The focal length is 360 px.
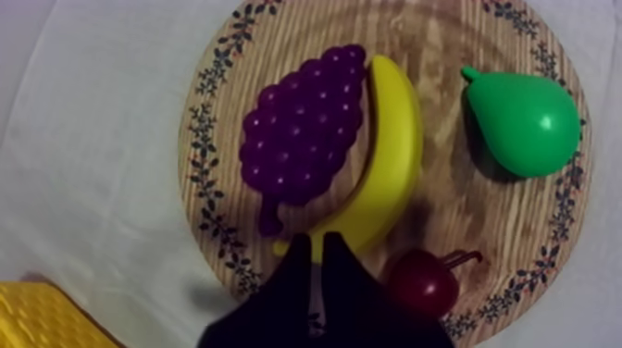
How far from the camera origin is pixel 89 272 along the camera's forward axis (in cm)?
30.3

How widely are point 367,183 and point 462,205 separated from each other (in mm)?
79

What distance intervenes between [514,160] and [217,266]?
0.23 meters

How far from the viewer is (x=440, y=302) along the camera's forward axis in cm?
21.1

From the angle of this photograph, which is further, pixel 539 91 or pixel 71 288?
pixel 71 288

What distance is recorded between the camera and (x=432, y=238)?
25.2cm

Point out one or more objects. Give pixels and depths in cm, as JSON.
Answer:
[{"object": "small red fruit", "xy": [420, 282], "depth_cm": 21.2}, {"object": "curved yellow toy banana", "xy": [389, 157], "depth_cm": 22.5}, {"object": "green toy pear", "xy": [523, 121], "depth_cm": 18.8}]

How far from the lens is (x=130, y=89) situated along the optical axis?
29.5 cm

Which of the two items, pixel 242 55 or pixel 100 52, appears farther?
pixel 100 52

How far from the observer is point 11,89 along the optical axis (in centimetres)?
31.9

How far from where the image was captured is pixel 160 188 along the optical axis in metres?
0.29

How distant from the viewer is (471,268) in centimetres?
24.4

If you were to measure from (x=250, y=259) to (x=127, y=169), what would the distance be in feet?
0.47

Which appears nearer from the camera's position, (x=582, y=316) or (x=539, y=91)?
(x=539, y=91)

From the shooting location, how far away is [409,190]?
228 millimetres

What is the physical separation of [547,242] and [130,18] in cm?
42.3

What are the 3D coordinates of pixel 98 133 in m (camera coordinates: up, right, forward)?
(0.041, -0.204, 0.300)

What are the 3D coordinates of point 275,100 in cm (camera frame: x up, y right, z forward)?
(4.8, -2.2, 22.0)
